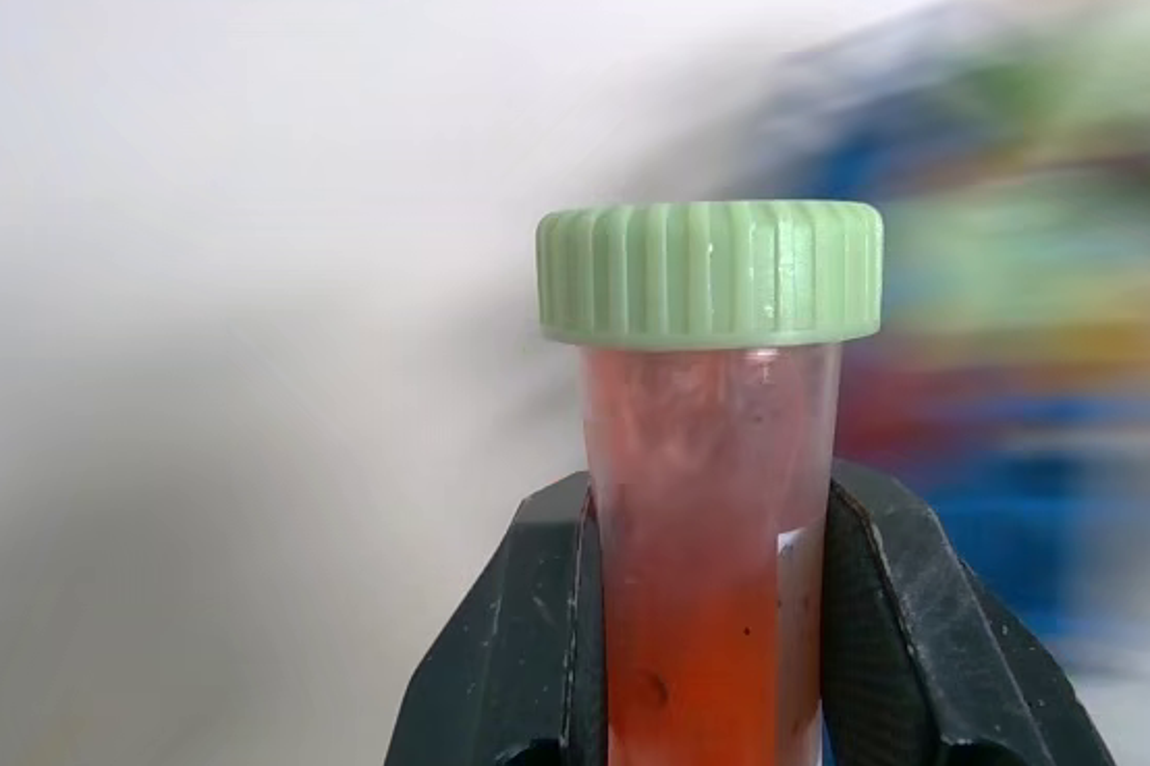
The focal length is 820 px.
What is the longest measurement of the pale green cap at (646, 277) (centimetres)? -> 3 centimetres
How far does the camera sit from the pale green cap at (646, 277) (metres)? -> 0.07 metres
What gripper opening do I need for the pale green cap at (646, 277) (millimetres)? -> 12 millimetres
